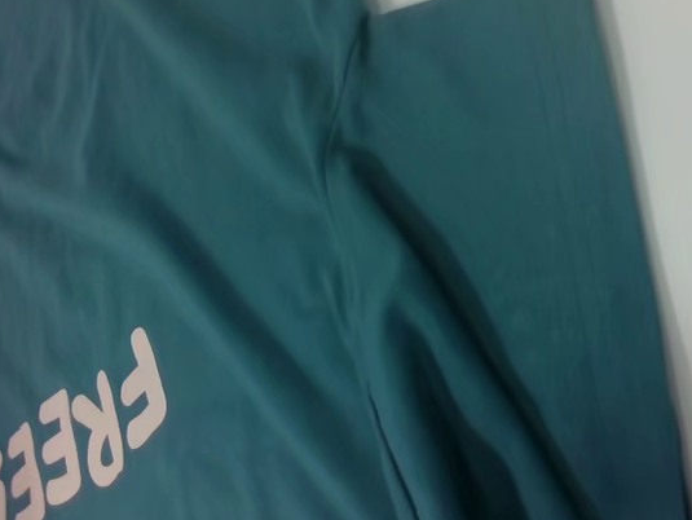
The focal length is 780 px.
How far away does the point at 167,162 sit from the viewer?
354 mm

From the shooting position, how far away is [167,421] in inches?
13.12

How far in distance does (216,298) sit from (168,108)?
99 millimetres

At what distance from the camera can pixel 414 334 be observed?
0.791 ft

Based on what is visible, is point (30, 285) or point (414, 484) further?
point (30, 285)

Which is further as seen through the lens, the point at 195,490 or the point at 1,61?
the point at 1,61

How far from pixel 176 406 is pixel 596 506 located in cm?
18.5

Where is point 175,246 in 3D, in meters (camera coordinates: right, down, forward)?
(-0.073, -0.006, 0.339)

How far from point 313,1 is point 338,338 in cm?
12.8

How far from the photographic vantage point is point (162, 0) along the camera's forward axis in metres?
0.371

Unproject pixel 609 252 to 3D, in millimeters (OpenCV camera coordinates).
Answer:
(70, -2, 208)

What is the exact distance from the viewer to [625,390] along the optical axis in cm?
20.1

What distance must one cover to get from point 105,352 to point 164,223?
2.90 inches

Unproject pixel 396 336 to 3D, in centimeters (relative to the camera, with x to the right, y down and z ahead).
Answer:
(1.6, 2.4, 24.5)

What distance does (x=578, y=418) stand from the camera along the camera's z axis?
0.685 feet

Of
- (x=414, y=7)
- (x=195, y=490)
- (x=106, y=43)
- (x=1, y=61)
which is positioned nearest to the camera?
(x=414, y=7)

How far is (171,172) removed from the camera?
351 mm

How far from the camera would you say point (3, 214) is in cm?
46.8

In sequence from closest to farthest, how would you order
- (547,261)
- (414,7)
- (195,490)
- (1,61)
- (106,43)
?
(547,261) → (414,7) → (195,490) → (106,43) → (1,61)

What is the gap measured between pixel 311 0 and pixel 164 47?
9.8 cm

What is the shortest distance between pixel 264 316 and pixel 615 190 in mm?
139

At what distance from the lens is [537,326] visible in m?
0.220

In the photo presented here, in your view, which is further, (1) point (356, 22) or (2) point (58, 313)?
(2) point (58, 313)
